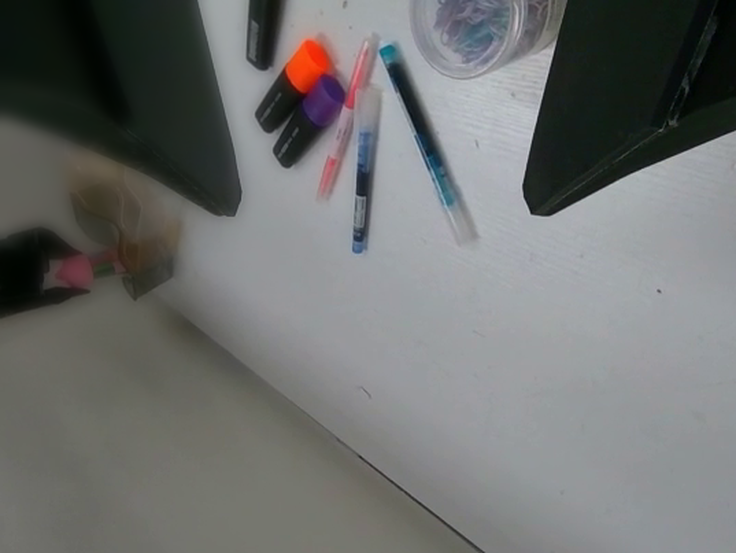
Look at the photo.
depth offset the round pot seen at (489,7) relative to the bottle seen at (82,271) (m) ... -0.478
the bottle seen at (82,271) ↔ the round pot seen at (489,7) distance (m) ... 0.662
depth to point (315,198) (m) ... 0.470
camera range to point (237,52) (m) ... 0.454
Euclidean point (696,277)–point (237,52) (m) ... 0.386
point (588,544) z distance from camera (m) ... 0.432
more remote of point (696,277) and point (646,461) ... point (646,461)
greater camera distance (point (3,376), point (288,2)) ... point (3,376)
